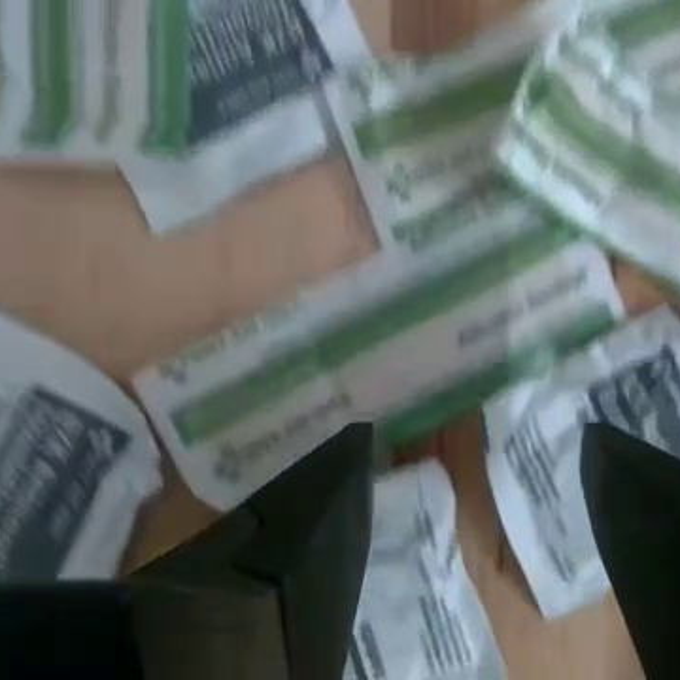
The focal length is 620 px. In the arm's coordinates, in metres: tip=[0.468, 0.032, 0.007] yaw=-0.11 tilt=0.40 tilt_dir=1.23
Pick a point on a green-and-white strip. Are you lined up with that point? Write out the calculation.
Green-and-white strip: pixel (382, 350)
Where the gripper would land: (477, 438)
Gap right in the image ≈ -0.019 m
Gap up in the image ≈ 0.017 m
Image right, in the arm's axes = (cos(yaw), sin(yaw)) = (cos(-0.11), sin(-0.11)) = (0.994, -0.110)
Image up, in the arm's axes = (-sin(yaw), cos(yaw)) = (0.110, 0.994)
Move = gap right · image right + gap up · image up = -0.019 · (0.994, -0.110) + 0.017 · (0.110, 0.994) = (-0.017, 0.019) m
Goal = tip + move = (0.468, 0.032) + (-0.017, 0.019) = (0.451, 0.051) m
Distance to move = √((-0.017)² + 0.019²) = 0.025 m
Lined up (within 0.02 m)? 0.025 ≥ 0.02, so no
